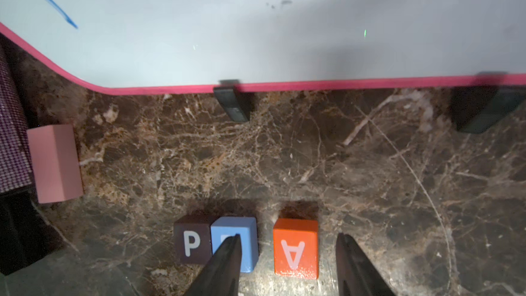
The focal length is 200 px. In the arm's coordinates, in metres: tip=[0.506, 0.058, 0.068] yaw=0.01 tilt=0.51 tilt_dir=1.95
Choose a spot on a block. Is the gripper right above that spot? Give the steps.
Block: at (295, 233)
Going straight down, the gripper lands at: (300, 208)
Gap right in the image ~ -0.002 m
Gap up in the image ~ -0.010 m
Image right, in the arm's axes = (cos(yaw), sin(yaw)) = (cos(0.01), sin(0.01)) = (1.000, 0.010)
Image up, in the arm's axes = (-sin(yaw), cos(yaw)) = (-0.010, 1.000)
Move = gap right * image right + gap up * image up = -0.002 * (1.000, 0.010) + (-0.010) * (-0.010, 1.000) = (-0.002, -0.010) m
New position = tip + move = (0.506, 0.058) + (-0.002, -0.010) = (0.504, 0.048) m
Length of the move = sqrt((-0.002)**2 + (-0.010)**2) = 0.010 m
Lined up (within 0.02 m)? 0.010 < 0.02, so yes
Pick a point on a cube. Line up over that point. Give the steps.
Cube: at (192, 235)
Going straight down, the gripper lands at: (300, 208)
Gap right in the image ~ -0.077 m
Gap up in the image ~ -0.019 m
Image right, in the arm's axes = (cos(yaw), sin(yaw)) = (cos(0.01), sin(0.01)) = (1.000, 0.010)
Image up, in the arm's axes = (-sin(yaw), cos(yaw)) = (-0.010, 1.000)
Move = gap right * image right + gap up * image up = -0.077 * (1.000, 0.010) + (-0.019) * (-0.010, 1.000) = (-0.077, -0.020) m
New position = tip + move = (0.506, 0.058) + (-0.077, -0.020) = (0.429, 0.038) m
Length of the move = sqrt((-0.077)**2 + (-0.020)**2) = 0.080 m
Lined up to begin with (within 0.02 m)? 0.080 >= 0.02, so no
